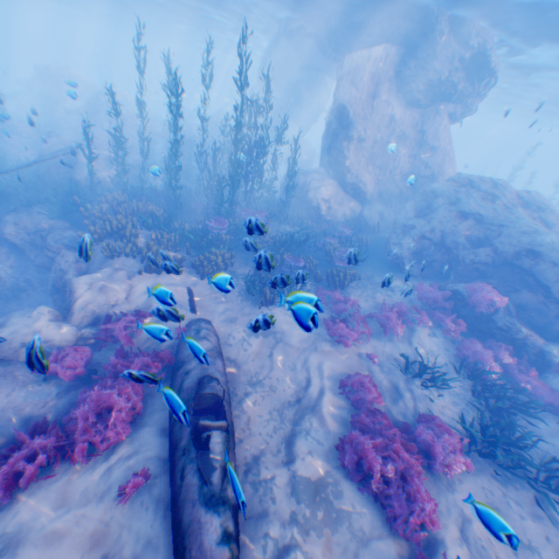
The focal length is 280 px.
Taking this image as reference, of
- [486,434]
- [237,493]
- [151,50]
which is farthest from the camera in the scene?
[151,50]

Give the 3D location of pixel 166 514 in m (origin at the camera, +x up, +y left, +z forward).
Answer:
(-3.87, 1.87, 4.61)

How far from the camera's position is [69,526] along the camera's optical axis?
14.0 ft

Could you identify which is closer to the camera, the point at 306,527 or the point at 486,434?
the point at 306,527

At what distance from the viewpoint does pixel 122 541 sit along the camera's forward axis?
4184mm

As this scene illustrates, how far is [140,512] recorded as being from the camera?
4.57m

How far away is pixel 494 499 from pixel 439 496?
151cm

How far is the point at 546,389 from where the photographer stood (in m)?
9.55

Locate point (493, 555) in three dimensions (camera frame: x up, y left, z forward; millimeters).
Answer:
(-5123, -3974, 5180)

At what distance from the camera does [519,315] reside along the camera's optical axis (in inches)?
440

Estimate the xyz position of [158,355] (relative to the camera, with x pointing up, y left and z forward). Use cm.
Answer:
(-207, 327, 755)

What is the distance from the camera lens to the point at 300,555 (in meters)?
4.40

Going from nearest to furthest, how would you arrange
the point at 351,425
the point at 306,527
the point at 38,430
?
1. the point at 306,527
2. the point at 38,430
3. the point at 351,425

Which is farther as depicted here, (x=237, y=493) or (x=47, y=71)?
(x=47, y=71)

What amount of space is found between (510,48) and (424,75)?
7.62m

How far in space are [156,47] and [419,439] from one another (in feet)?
301

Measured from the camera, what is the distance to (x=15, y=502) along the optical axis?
4520 millimetres

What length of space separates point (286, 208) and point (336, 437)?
12261 mm

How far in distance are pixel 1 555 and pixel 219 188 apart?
12.3 meters

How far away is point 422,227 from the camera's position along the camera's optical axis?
1450 cm

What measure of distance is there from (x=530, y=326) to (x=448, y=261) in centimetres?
405

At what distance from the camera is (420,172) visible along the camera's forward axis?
706 inches

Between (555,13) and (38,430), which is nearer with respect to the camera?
(38,430)
